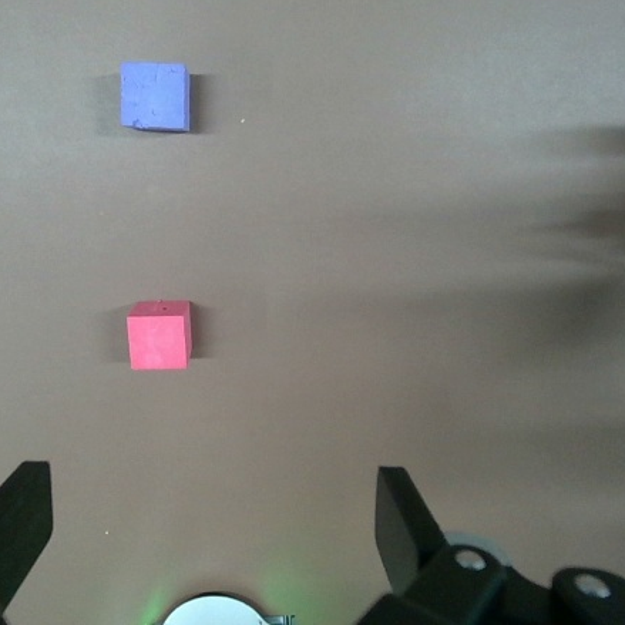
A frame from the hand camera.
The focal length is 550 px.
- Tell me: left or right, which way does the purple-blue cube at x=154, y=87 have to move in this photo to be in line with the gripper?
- Right.
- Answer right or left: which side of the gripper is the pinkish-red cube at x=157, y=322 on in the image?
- Left.
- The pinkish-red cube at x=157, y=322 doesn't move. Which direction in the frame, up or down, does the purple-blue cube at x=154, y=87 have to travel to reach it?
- Down.
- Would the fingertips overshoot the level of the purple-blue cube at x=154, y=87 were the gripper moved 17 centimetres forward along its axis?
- No.
